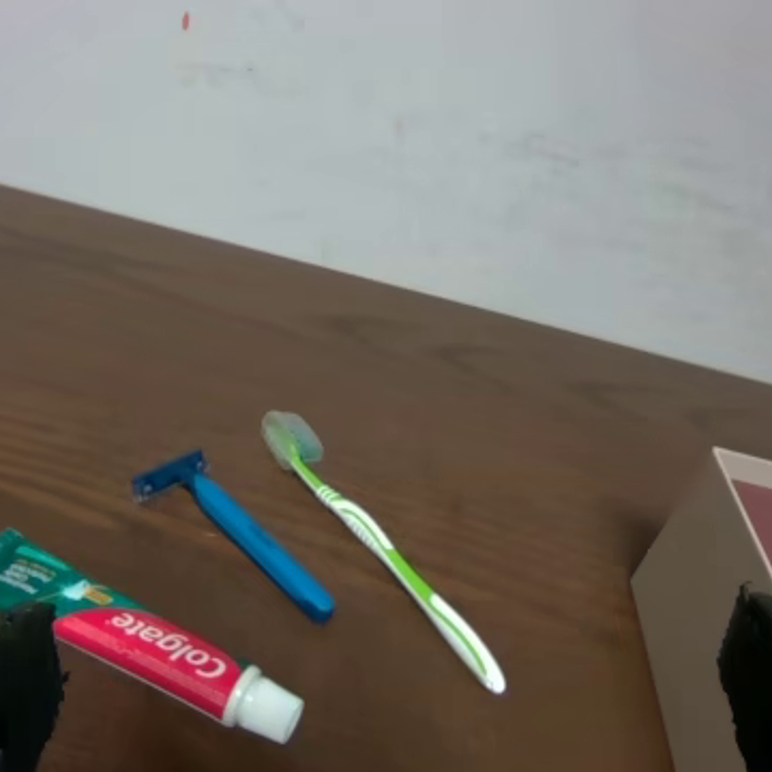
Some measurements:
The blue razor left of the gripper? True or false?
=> True.
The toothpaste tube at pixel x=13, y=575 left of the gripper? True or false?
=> True.
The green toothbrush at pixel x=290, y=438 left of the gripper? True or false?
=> True.
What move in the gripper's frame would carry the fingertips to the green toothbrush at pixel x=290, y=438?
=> Left: 4.9 cm; down: 12.2 cm; forward: 26.2 cm.
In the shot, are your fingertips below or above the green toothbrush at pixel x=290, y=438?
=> Below.
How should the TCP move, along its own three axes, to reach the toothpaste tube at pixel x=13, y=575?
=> Left: 14.4 cm; down: 11.5 cm; forward: 14.2 cm.
